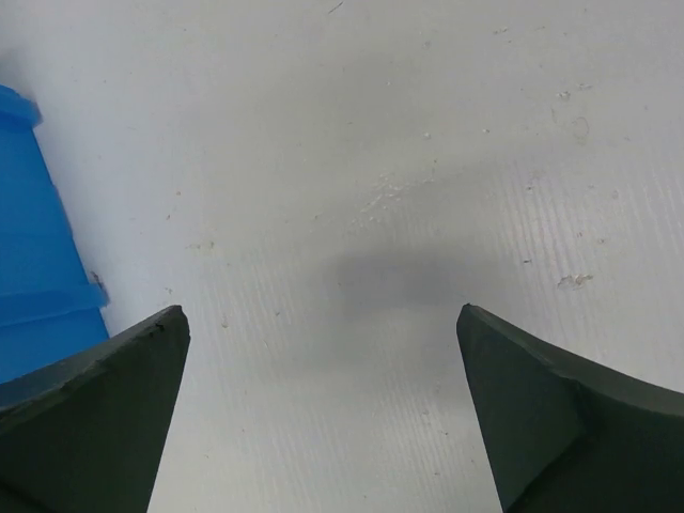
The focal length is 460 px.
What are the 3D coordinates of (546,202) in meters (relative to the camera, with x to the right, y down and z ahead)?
(0.104, -0.027, 0.238)

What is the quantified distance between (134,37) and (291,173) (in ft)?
0.464

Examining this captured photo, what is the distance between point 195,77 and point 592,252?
248mm

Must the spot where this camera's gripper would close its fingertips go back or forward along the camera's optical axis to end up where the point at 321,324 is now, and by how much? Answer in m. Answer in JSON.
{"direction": "forward", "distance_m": 0.120}

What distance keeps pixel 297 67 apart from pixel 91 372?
22.3 centimetres

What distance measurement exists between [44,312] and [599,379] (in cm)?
27.6

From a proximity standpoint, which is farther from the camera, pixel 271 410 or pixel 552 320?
pixel 271 410

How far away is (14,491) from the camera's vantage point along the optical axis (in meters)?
0.066

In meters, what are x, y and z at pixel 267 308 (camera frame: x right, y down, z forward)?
(-0.045, 0.031, 0.277)

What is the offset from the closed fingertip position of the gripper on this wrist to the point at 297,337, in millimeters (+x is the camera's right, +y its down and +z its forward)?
(-21, 29, 124)

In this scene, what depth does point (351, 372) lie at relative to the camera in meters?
0.266

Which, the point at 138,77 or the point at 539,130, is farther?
the point at 138,77

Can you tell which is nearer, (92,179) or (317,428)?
(317,428)

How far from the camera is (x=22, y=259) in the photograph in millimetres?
261

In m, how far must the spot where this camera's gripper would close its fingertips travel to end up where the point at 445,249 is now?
0.121

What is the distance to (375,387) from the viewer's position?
263mm

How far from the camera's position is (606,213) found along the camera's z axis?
232 mm

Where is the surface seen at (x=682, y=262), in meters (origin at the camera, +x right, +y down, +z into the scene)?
(0.164, 0.003, 0.225)

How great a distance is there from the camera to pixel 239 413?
0.931ft

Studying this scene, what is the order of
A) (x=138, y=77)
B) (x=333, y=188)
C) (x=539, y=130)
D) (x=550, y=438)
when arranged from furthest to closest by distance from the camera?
(x=138, y=77), (x=333, y=188), (x=539, y=130), (x=550, y=438)

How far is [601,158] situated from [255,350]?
21.5cm

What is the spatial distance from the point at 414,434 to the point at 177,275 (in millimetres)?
173

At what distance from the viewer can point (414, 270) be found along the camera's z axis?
0.255m

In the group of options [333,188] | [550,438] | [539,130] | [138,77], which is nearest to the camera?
[550,438]

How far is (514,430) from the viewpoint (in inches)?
4.20

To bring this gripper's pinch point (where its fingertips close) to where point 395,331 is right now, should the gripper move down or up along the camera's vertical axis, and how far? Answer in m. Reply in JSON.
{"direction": "down", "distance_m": 0.023}

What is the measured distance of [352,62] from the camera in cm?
26.0
